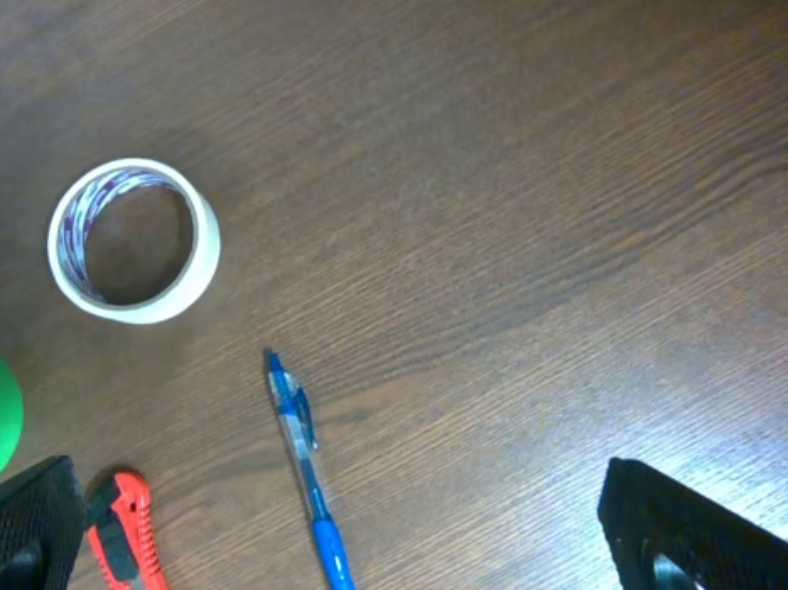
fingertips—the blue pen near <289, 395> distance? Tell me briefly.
Close to 20.3 cm.
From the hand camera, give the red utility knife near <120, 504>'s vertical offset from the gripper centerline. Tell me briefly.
Approximately 15.3 cm down.
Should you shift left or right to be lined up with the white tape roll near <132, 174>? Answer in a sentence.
I'd say left.
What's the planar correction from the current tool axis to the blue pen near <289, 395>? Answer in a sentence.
Move 3.2 cm left and 10.4 cm down.
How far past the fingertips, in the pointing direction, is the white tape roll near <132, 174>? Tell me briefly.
23.8 cm or so.
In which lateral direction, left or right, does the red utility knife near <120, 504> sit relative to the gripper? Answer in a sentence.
I'm going with left.
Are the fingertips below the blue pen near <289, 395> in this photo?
Yes.
